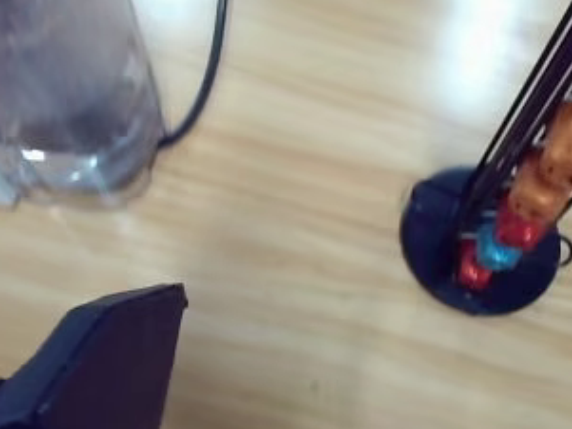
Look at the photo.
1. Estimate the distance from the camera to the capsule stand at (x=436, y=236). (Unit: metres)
0.366
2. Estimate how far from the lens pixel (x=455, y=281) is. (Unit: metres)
0.342
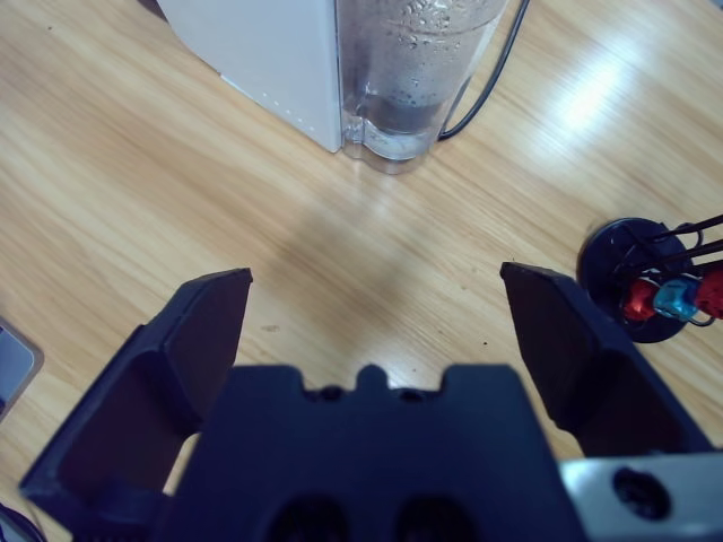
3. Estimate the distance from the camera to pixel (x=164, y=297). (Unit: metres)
0.270
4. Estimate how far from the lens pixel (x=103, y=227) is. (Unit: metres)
0.275
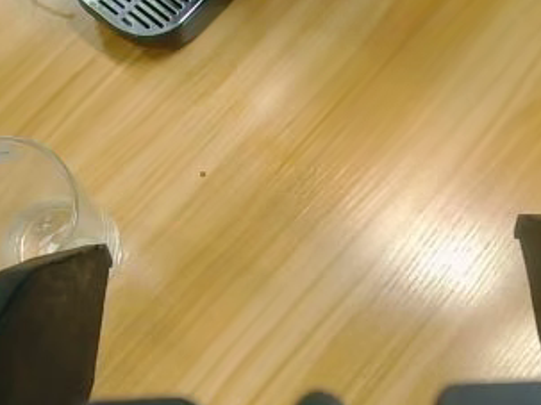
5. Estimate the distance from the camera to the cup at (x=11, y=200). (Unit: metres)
0.345
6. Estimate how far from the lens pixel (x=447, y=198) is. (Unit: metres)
0.345
